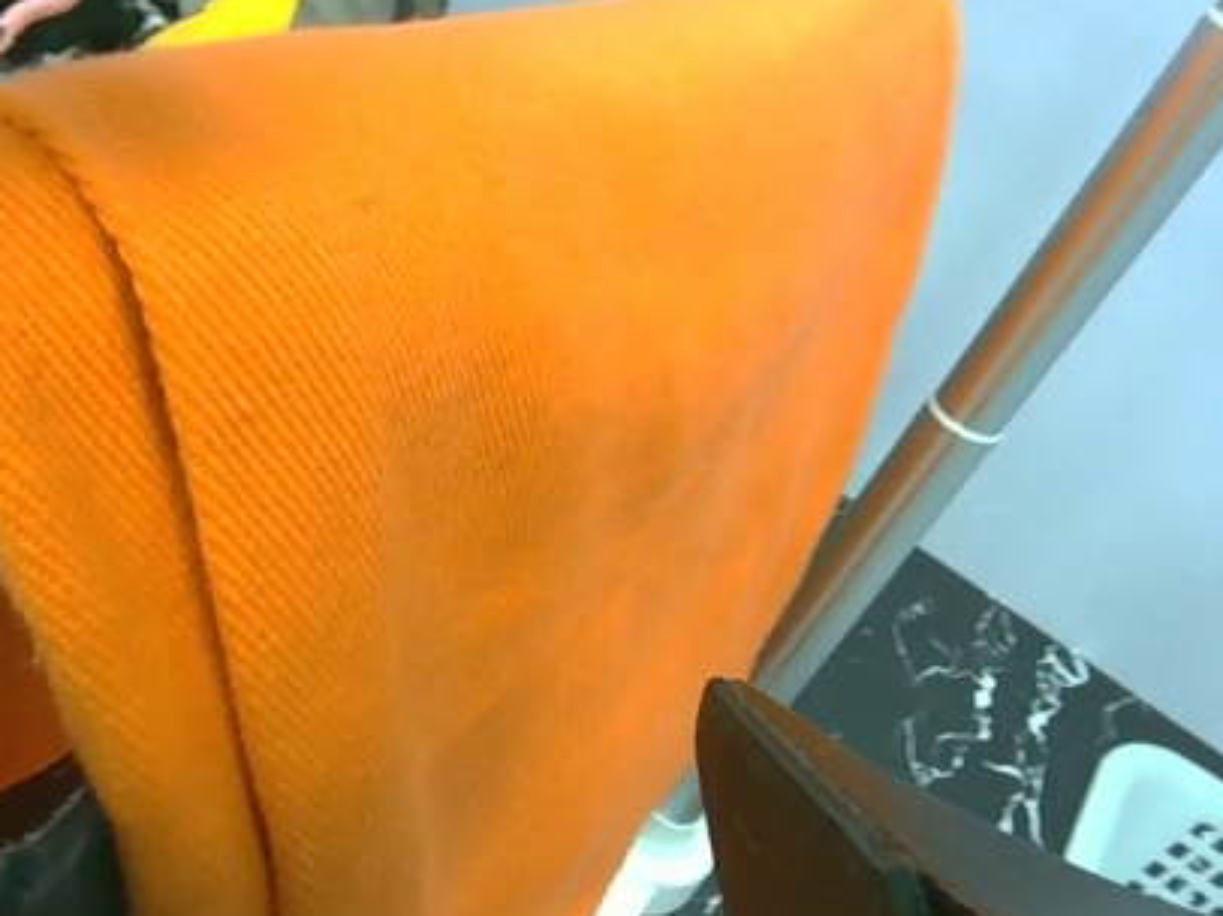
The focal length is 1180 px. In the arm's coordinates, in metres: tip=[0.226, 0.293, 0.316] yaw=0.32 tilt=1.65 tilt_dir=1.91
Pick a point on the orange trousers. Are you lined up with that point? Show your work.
Orange trousers: pixel (402, 486)
Where the gripper would land, going straight down: (455, 708)
Gap right in the image ≈ -0.016 m
Gap up in the image ≈ -0.008 m (as if seen from straight overhead; perspective puts the point's pixel above the landing spot)
Image right, in the arm's axes = (cos(yaw), sin(yaw)) = (cos(0.32), sin(0.32)) = (0.949, 0.315)
Image up, in the arm's axes = (-sin(yaw), cos(yaw)) = (-0.315, 0.949)
Move = gap right × image right + gap up × image up = -0.016 × (0.949, 0.315) + (-0.008) × (-0.315, 0.949) = (-0.013, -0.013) m
Target = tip + move = (0.226, 0.293) + (-0.013, -0.013) = (0.213, 0.280) m
Distance to move = √((-0.013)² + (-0.013)²) = 0.018 m
Lined up (within 0.02 m)? 0.018 < 0.02, so yes
